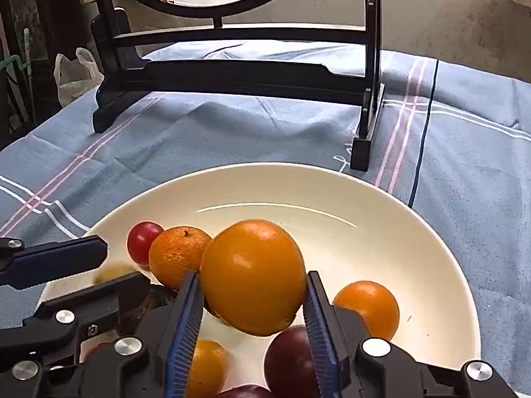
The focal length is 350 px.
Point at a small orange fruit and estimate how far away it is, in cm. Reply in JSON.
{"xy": [211, 361], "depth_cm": 15.0}
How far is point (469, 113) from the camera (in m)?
0.355
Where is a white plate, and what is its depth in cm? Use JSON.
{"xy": [351, 232], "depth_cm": 22.8}
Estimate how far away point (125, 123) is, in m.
0.424
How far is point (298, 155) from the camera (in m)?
0.332
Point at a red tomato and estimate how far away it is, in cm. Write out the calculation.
Location: (145, 232)
Endpoints: (133, 261), (150, 221)
Size in the image = √((150 - 133)² + (261 - 221)²) = 43 px
Physical size ≈ 2.9 cm
Distance = focal length · physical size / size in the image = 350 · 2.9 / 43 = 23.6 cm
